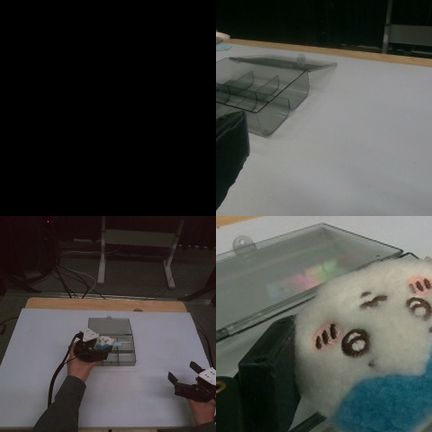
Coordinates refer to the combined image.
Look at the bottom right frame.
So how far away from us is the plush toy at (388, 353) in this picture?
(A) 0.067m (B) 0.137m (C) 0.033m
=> A
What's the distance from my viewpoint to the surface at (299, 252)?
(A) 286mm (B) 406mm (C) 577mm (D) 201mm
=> A
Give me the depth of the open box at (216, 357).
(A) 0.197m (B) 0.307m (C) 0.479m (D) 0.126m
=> A
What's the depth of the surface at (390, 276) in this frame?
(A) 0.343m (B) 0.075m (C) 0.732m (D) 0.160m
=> B
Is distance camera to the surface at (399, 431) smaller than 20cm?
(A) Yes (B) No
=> A
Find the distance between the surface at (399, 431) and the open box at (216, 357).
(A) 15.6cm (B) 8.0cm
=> A
